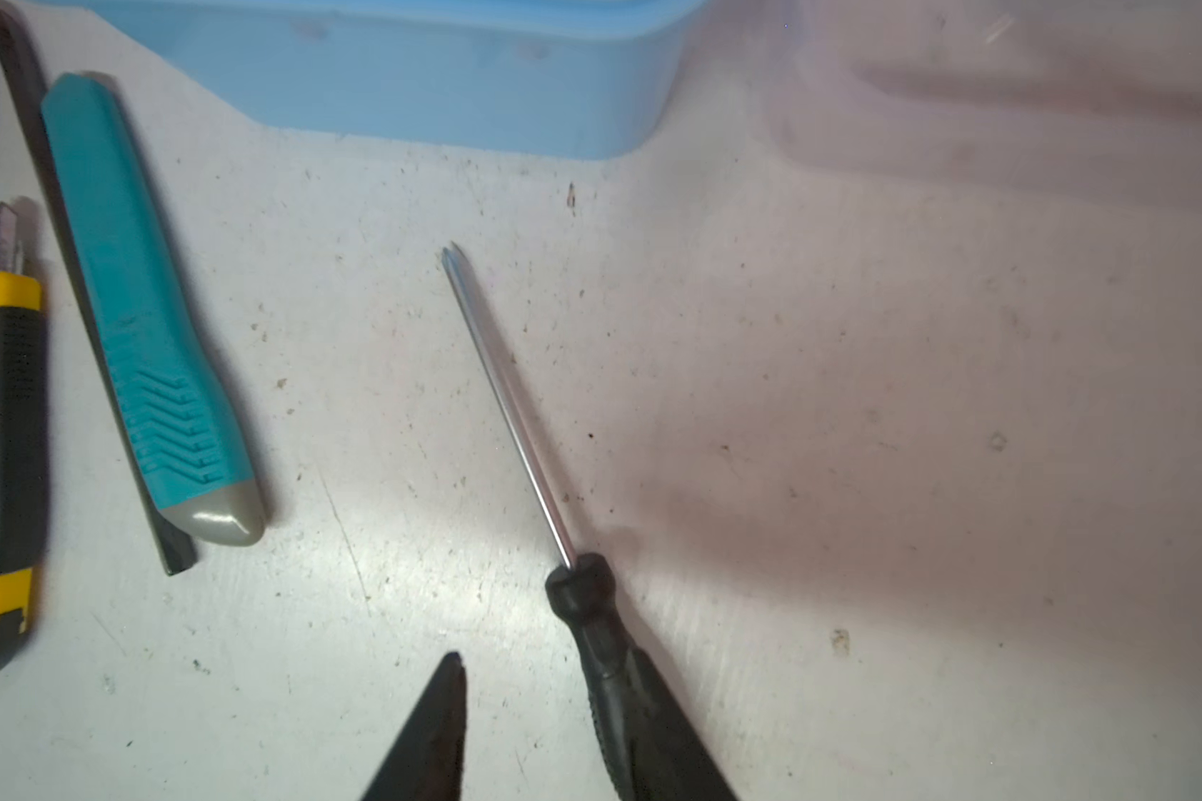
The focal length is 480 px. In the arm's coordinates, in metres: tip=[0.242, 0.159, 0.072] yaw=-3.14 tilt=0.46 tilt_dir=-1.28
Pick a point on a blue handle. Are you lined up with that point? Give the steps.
Blue handle: pixel (175, 407)
Going straight down, the gripper lands at: (557, 567)
Offset right in the image ≈ -0.122 m
Offset up in the image ≈ 0.048 m
Image right, in the arm's axes = (cos(yaw), sin(yaw)) = (cos(-3.14), sin(-3.14)) = (-1.000, -0.002)
Image up, in the arm's axes = (-sin(yaw), cos(yaw)) = (0.002, -1.000)
Move = offset right * image right + offset up * image up = -0.122 * (-1.000, -0.002) + 0.048 * (0.002, -1.000) = (0.122, -0.048) m
Target = tip + move = (0.242, 0.159) + (0.122, -0.048) = (0.364, 0.111) m
Length of the move = sqrt(0.122^2 + (-0.048)^2) = 0.131 m
Lined up (within 0.02 m)? 0.131 >= 0.02, so no
